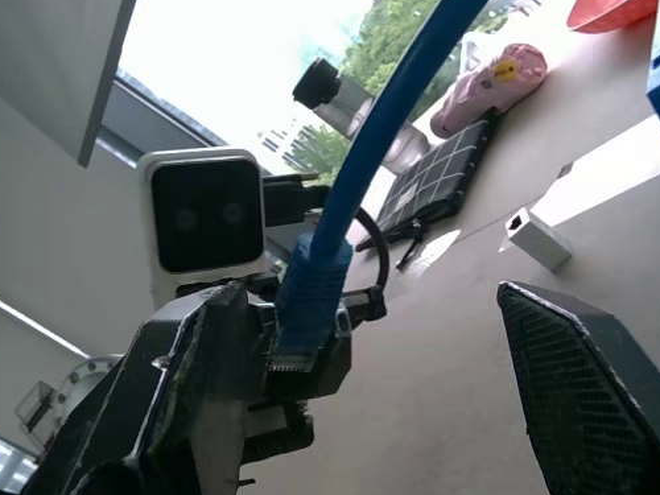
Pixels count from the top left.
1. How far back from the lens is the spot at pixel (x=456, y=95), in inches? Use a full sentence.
From the lens, the spot at pixel (x=456, y=95) is about 23.2 in away.
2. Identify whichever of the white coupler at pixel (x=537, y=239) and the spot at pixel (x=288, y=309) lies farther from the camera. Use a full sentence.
Comparing how far the white coupler at pixel (x=537, y=239) and the spot at pixel (x=288, y=309) are from the camera, the farther is the white coupler at pixel (x=537, y=239).
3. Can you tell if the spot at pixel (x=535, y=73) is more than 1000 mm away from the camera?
No.
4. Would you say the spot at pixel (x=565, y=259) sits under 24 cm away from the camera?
No.
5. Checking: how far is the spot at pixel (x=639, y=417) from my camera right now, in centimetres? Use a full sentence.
Looking through the camera, the spot at pixel (x=639, y=417) is about 6.3 cm away.
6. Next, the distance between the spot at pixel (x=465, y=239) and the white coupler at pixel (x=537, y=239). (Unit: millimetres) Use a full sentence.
The segment joining the spot at pixel (x=465, y=239) and the white coupler at pixel (x=537, y=239) has a length of 158 mm.
